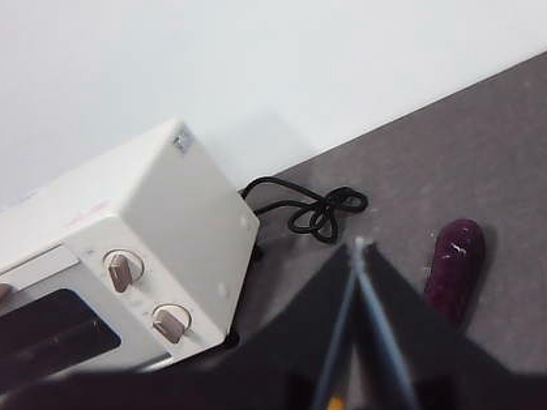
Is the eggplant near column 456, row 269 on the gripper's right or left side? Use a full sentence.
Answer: The eggplant near column 456, row 269 lies to the gripper's right.
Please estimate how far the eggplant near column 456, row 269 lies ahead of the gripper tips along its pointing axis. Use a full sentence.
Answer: Along where the gripper points, the separation between its tips and the eggplant near column 456, row 269 is 31.5 cm.
